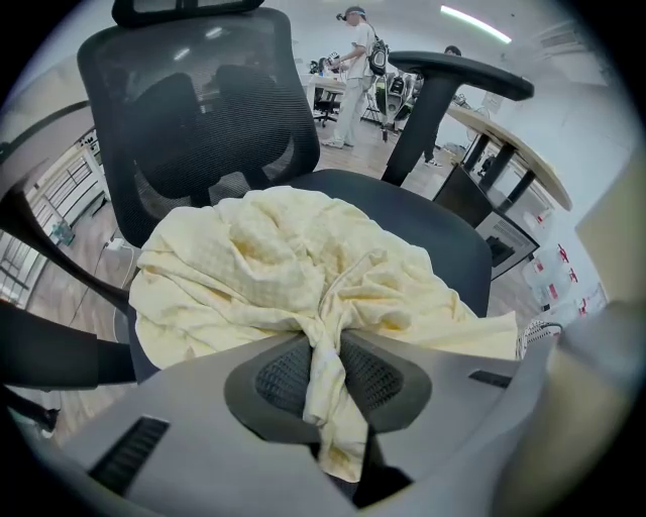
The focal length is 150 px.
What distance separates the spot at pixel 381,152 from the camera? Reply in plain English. Close to 2.09 m.
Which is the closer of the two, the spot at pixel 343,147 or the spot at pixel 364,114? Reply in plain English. The spot at pixel 343,147, it seems.
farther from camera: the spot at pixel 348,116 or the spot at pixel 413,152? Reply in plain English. That would be the spot at pixel 348,116.
